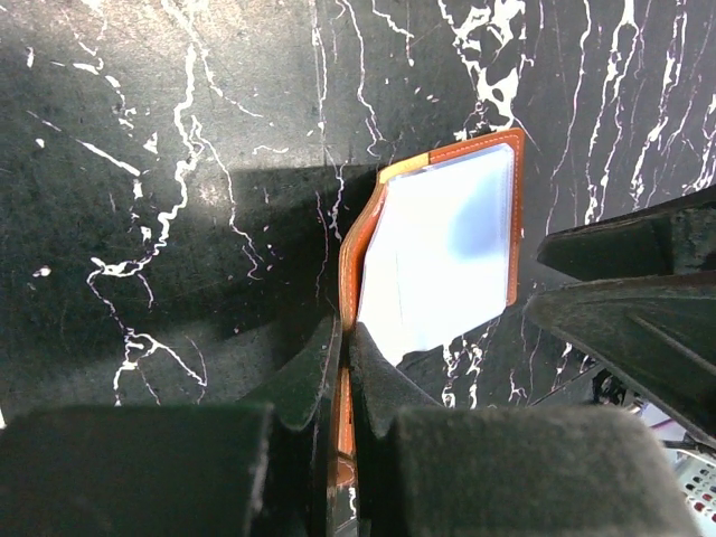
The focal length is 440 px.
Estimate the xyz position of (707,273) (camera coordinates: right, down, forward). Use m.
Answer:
(0.117, 0.001, 0.142)

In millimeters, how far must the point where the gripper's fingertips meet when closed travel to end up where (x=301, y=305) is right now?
47

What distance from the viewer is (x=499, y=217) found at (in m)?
0.222

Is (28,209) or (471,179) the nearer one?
(28,209)

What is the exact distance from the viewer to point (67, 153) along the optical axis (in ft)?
0.417

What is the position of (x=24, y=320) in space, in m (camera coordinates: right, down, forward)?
(-0.103, 0.015, 0.137)

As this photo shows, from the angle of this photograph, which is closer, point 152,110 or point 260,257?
point 152,110

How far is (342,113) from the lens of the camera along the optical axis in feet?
0.556

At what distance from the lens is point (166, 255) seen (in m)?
0.153

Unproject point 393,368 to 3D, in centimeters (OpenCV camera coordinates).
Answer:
(1.0, 2.1, 9.7)

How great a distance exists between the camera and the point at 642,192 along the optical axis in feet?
1.047

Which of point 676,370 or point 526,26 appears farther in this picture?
point 526,26

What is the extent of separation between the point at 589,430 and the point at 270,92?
148 millimetres

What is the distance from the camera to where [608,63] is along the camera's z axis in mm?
244

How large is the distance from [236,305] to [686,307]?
162mm

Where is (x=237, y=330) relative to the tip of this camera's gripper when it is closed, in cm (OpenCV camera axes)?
(-4.4, 0.5, 3.0)

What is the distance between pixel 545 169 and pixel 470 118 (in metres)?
0.072

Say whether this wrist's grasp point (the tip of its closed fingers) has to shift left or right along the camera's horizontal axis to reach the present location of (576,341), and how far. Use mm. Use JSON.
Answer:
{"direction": "right", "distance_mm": 91}

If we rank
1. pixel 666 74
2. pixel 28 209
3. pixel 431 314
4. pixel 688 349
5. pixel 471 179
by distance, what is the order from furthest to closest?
pixel 666 74 → pixel 431 314 → pixel 471 179 → pixel 688 349 → pixel 28 209

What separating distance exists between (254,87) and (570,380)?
351mm

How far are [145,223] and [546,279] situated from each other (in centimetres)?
24.8

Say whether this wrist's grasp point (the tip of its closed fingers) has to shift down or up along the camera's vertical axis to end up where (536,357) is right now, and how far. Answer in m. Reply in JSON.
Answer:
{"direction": "down", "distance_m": 0.045}

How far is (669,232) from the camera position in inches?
7.28

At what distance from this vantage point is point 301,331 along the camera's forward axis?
198mm

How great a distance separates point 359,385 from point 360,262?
2.12 inches

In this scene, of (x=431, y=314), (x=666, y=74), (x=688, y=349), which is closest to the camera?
(x=688, y=349)

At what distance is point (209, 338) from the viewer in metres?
0.174
